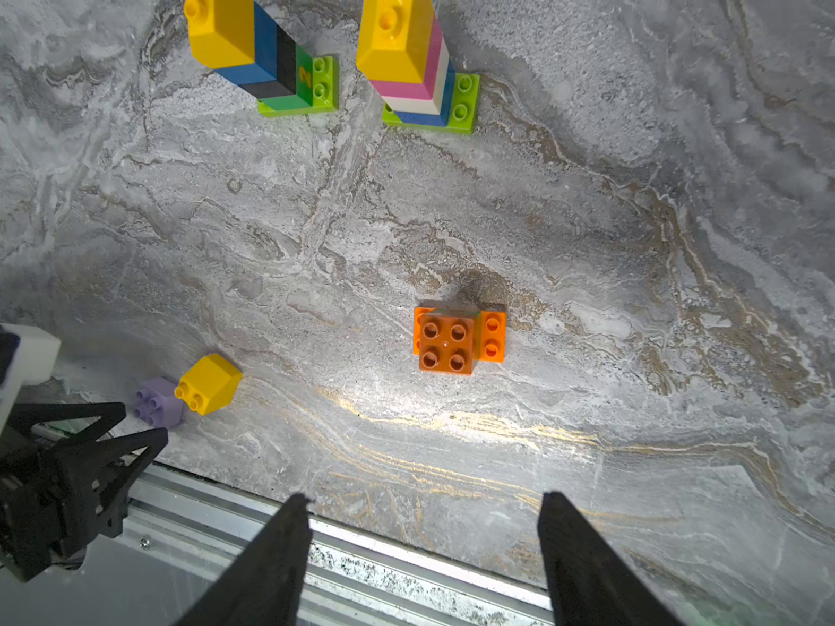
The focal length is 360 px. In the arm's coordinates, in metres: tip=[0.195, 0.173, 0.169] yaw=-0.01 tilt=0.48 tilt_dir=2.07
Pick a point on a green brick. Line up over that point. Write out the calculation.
Green brick: at (467, 83)
Where the gripper would land: (487, 377)
Offset right in the image ≈ -0.014 m
Offset up in the image ≈ 0.180 m
Image right, in the arm's axes = (cos(yaw), sin(yaw)) = (cos(-0.01), sin(-0.01)) = (1.000, -0.010)
Image up, in the arm's axes = (-sin(yaw), cos(yaw)) = (0.010, 1.000)
Move = offset right * image right + offset up * image up = -0.014 * (1.000, -0.010) + 0.180 * (0.010, 1.000) = (-0.012, 0.180) m
New position = tip + move = (0.195, 0.173) + (-0.012, 0.180) = (0.183, 0.353) m
Distance to move = sqrt((-0.012)^2 + 0.180^2) = 0.180 m
Lined up before the move (within 0.02 m)? 0.180 >= 0.02, so no
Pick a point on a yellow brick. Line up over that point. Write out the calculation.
Yellow brick: at (396, 25)
Where the gripper would land: (487, 377)
Offset right in the image ≈ -0.031 m
Offset up in the image ≈ 0.159 m
Image right, in the arm's axes = (cos(yaw), sin(yaw)) = (cos(-0.01), sin(-0.01)) = (1.000, -0.010)
Image up, in the arm's axes = (-sin(yaw), cos(yaw)) = (0.010, 1.000)
Move = offset right * image right + offset up * image up = -0.031 * (1.000, -0.010) + 0.159 * (0.010, 1.000) = (-0.029, 0.159) m
New position = tip + move = (0.195, 0.173) + (-0.029, 0.159) = (0.166, 0.332) m
Distance to move = sqrt((-0.029)^2 + 0.159^2) = 0.162 m
Lined up before the move (within 0.02 m)? 0.162 >= 0.02, so no
